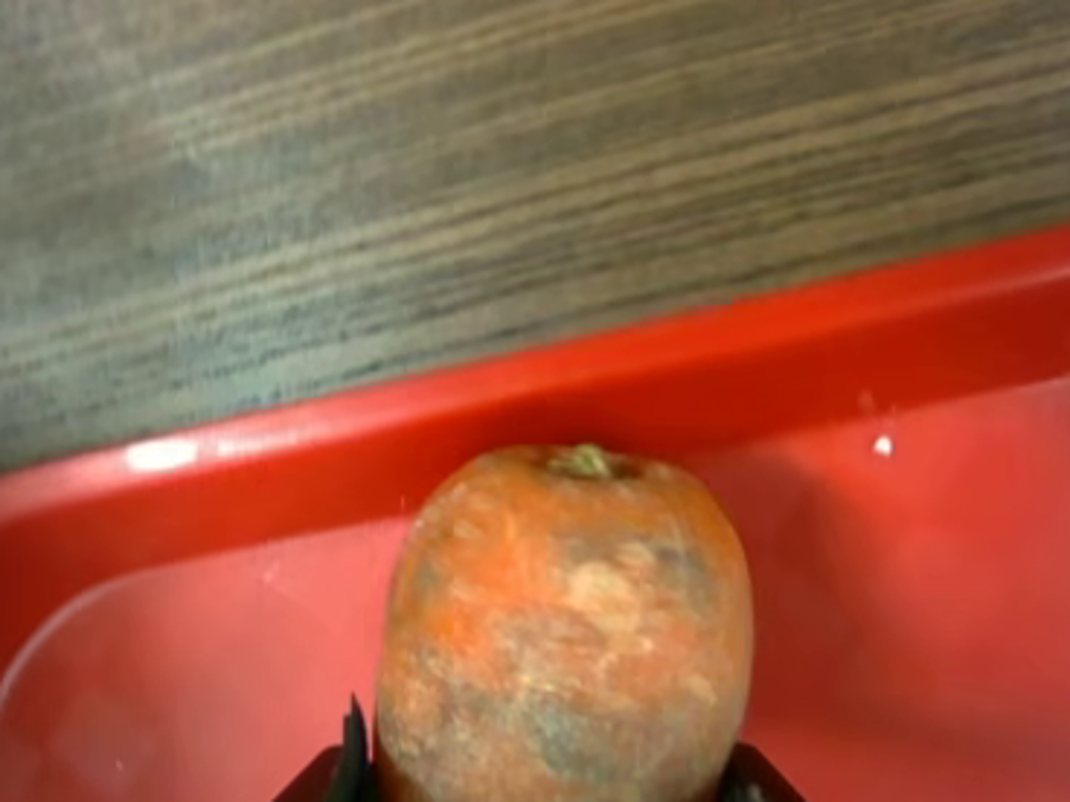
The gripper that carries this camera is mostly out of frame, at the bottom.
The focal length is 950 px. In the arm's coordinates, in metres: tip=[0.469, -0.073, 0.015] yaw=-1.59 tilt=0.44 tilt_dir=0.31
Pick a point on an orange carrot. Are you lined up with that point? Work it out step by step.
Orange carrot: at (562, 646)
Spot straight below the gripper: (539, 792)
Error right in the picture ≈ 0.004 m
Error up in the picture ≈ 0.018 m
Picture right, in the arm's axes = (cos(yaw), sin(yaw)) = (cos(-1.59), sin(-1.59)) = (-0.019, -1.000)
Picture up, in the arm's axes = (-sin(yaw), cos(yaw)) = (1.000, -0.019)
Move = error right × picture right + error up × picture up = 0.004 × (-0.019, -1.000) + 0.018 × (1.000, -0.019) = (0.018, -0.004) m
New position = tip + move = (0.469, -0.073) + (0.018, -0.004) = (0.487, -0.077) m
Length of the move = √(0.018² + (-0.004)²) = 0.018 m
Lined up (within 0.02 m)? 0.018 < 0.02, so yes
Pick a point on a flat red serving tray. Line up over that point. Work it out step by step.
Flat red serving tray: at (82, 501)
Spot straight below the gripper: (539, 792)
Error right in the picture ≈ -0.054 m
Error up in the picture ≈ 0.028 m
Picture right, in the arm's axes = (cos(yaw), sin(yaw)) = (cos(-1.59), sin(-1.59)) = (-0.019, -1.000)
Picture up, in the arm's axes = (-sin(yaw), cos(yaw)) = (1.000, -0.019)
Move = error right × picture right + error up × picture up = -0.054 × (-0.019, -1.000) + 0.028 × (1.000, -0.019) = (0.029, 0.053) m
New position = tip + move = (0.469, -0.073) + (0.029, 0.053) = (0.498, -0.020) m
Length of the move = √(0.029² + 0.053²) = 0.060 m
Already lined up (within 0.02 m)? 0.060 ≥ 0.02, so no
